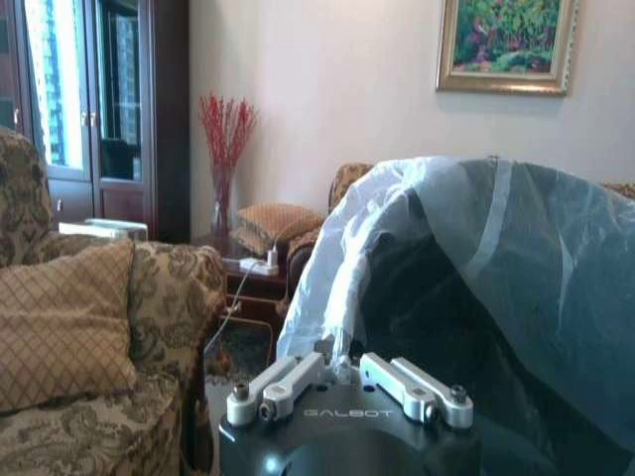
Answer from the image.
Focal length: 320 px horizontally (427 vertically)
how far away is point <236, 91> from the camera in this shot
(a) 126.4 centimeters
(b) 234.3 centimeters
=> (b) 234.3 centimeters
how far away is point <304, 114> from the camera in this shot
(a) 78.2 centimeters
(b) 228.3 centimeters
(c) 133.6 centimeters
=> (b) 228.3 centimeters
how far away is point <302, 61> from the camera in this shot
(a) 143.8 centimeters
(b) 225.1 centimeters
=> (b) 225.1 centimeters
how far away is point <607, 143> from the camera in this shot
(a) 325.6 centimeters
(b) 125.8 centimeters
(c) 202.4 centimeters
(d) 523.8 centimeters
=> (c) 202.4 centimeters
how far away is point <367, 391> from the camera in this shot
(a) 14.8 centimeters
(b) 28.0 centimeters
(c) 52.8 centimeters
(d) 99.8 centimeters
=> (a) 14.8 centimeters
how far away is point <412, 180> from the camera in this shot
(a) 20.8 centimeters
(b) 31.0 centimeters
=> (a) 20.8 centimeters
